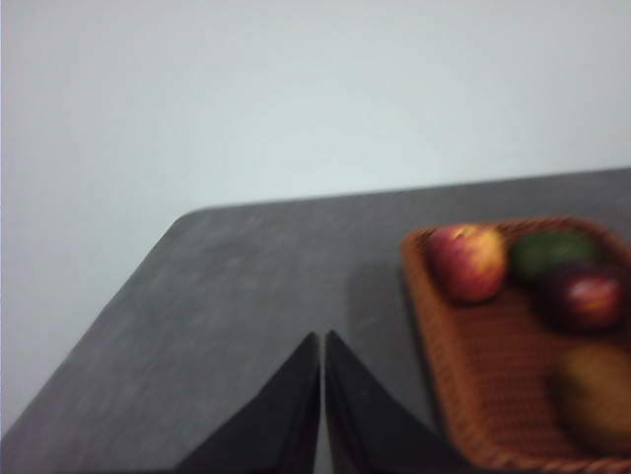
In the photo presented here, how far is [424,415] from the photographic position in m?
0.331

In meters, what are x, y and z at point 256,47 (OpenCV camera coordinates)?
(-0.098, -0.282, 0.667)

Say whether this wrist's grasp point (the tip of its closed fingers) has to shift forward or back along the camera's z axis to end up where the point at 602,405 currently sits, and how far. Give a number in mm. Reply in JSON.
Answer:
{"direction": "forward", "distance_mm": 137}

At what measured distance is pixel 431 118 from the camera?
2.337 ft

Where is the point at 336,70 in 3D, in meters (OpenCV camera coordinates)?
(0.021, -0.253, 0.681)

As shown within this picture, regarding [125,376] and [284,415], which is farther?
[125,376]

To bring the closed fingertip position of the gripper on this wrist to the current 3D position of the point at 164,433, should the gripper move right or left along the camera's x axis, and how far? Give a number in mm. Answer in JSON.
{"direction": "left", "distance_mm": 122}

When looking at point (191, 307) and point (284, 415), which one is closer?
point (284, 415)

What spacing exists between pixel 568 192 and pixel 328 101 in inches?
15.18

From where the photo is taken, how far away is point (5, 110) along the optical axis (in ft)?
2.282

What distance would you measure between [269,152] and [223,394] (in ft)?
1.475

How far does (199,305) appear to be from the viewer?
500 mm

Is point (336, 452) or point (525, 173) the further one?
point (525, 173)

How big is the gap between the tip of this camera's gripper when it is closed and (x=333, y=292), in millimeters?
371

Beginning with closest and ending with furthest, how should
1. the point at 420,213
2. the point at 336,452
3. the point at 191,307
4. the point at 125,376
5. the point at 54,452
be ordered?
the point at 336,452, the point at 54,452, the point at 125,376, the point at 191,307, the point at 420,213

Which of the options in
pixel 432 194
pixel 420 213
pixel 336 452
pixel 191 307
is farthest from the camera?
pixel 432 194

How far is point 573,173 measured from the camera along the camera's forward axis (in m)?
0.736

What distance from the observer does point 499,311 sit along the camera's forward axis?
41.2 cm

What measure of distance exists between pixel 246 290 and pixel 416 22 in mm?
457

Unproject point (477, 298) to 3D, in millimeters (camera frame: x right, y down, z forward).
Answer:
(142, 56, 412)

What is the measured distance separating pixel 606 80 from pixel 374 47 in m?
0.363

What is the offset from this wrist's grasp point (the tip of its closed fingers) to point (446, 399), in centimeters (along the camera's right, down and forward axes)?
(7.2, 6.7, 14.5)

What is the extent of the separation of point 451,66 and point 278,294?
17.35 inches

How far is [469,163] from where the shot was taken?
74.5 cm

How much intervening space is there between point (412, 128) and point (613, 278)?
16.92 inches

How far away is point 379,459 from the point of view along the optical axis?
6.8 cm

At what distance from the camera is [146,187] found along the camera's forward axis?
754 mm
